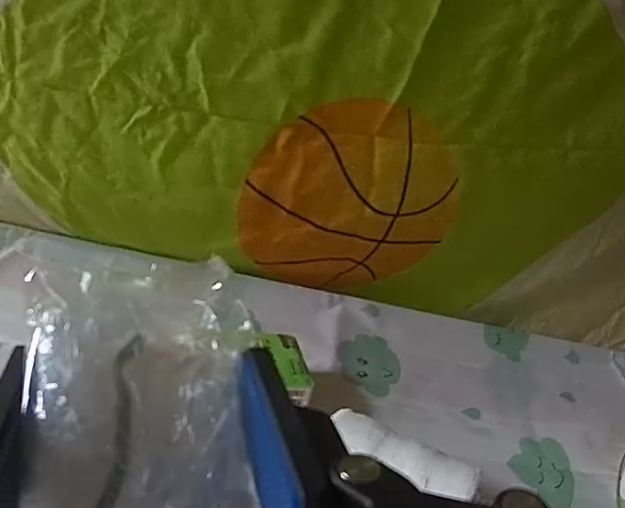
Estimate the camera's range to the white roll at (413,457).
Approximately 9.3 inches

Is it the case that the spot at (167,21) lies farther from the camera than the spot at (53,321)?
Yes

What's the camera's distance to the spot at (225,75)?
Approximately 13.3 inches

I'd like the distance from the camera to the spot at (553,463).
Approximately 11.5 inches

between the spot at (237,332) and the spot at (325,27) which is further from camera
The spot at (325,27)

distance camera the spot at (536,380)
Approximately 14.8 inches

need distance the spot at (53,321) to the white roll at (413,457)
Approximately 7.1 inches

